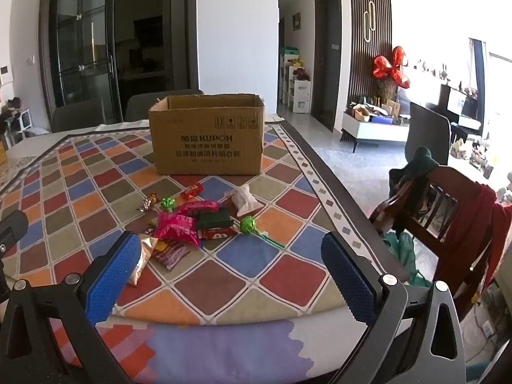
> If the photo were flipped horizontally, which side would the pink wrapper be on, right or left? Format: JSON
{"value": "right"}
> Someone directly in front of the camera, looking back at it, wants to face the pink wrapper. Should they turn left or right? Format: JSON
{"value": "right"}
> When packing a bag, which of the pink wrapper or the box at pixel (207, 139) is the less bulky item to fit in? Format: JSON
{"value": "the pink wrapper"}
